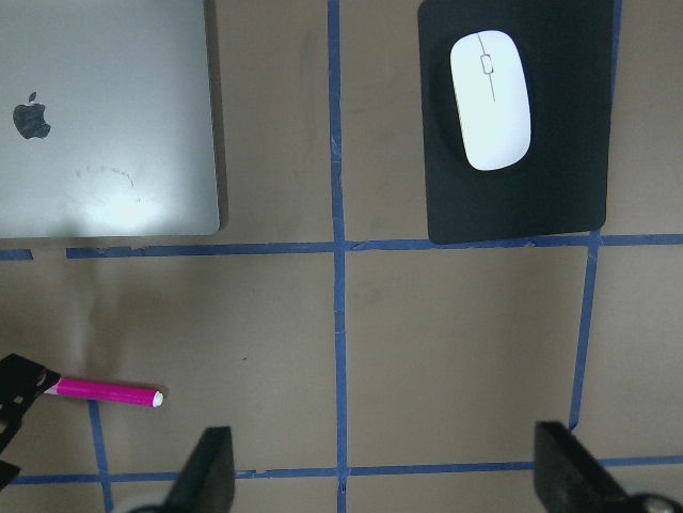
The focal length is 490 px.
**teleop check: sideways distance from claw to the mouse at x=487, y=72 in millimetres?**
right: 103 millimeters

**Report the mouse at x=487, y=72's offset above or below the gripper's aim line in the gripper's own frame. I need it in millimetres.**
up: 185 millimeters

**if the hand moves 200 millimeters straight ahead, does it still fall short of the mouse at x=487, y=72
Reply YES or NO.**
YES

